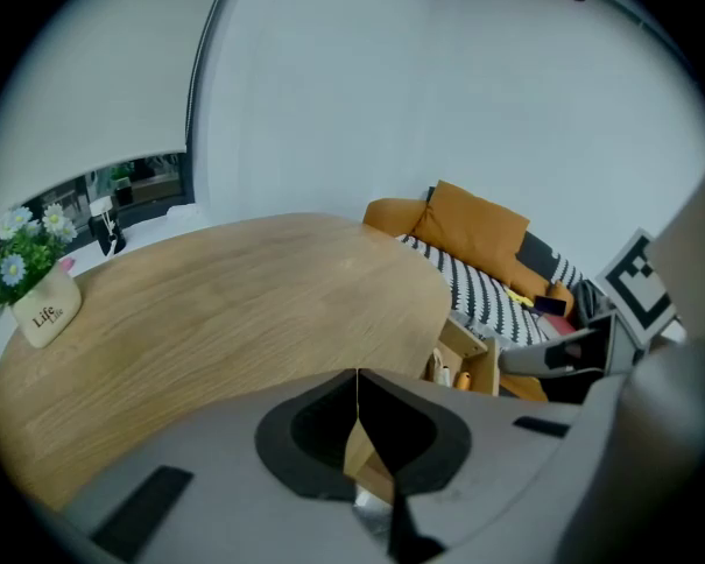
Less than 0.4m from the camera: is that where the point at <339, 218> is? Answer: no
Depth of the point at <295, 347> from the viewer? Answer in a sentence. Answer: Looking through the camera, the point at <295, 347> is about 0.185m away.
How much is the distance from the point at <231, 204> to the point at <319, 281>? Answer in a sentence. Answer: The distance separating the point at <231, 204> and the point at <319, 281> is roughly 0.425m.
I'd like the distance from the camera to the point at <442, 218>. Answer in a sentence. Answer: The estimated depth of the point at <442, 218> from the camera is 0.775m.
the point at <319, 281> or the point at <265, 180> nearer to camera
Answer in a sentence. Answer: In this photo, of the point at <319, 281> and the point at <265, 180>, the one closer to the camera is the point at <319, 281>.
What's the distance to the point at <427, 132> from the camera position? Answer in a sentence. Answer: Measured from the camera, the point at <427, 132> is 0.828m away.
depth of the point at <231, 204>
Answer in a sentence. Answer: The point at <231, 204> appears at a camera distance of 0.447m.
